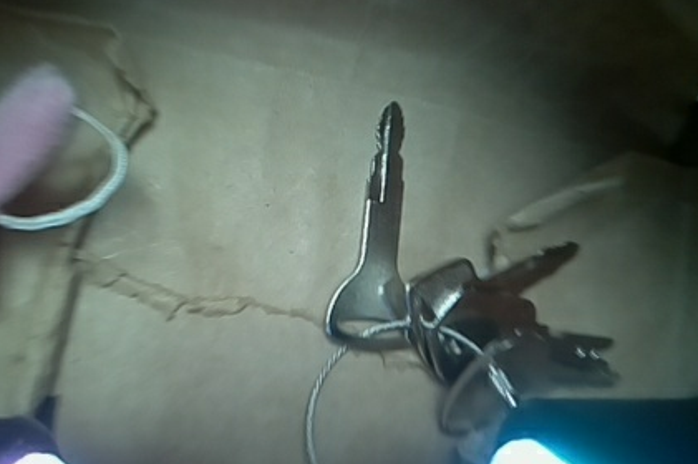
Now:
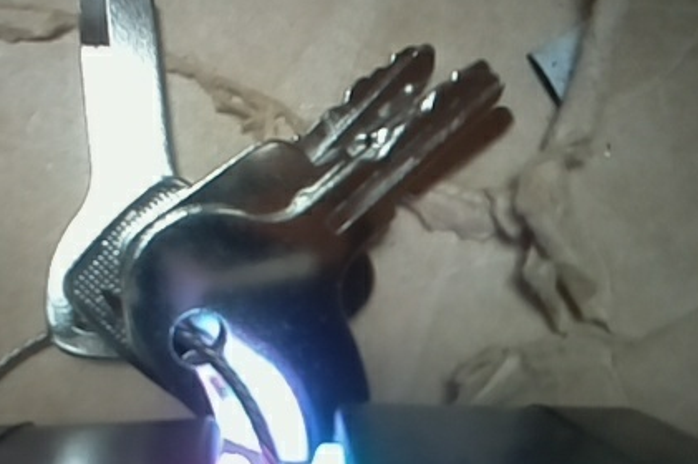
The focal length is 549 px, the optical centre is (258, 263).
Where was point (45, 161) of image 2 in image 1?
[247, 373]
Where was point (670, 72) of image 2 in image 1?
[533, 281]
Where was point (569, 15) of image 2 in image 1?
[481, 259]
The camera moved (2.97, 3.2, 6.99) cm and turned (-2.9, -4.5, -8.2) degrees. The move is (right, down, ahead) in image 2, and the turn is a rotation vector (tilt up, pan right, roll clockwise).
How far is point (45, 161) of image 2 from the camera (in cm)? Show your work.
Match in image 1: (247, 373)
Lens distortion: small
Corrected for the turn = (247, 373) rotated by (2.9, 4.5, 8.2) degrees = (276, 345)
Disparity in x = 276 - 45 = 231 px
Pixels from centre = 276 - 258 = 18 px
Depth = (focal length · move right - pixels from centre · move ahead) / disparity = (549 · 2.97 - 18 · 6.99) / 231 = (1630.53 - 125.82) / 231 = 1504.71 / 231 = 6.5 cm
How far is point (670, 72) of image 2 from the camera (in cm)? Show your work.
Match in image 1: (533, 281)
Lens distortion: too large to triangulate
Depth ≈ 6.3 cm
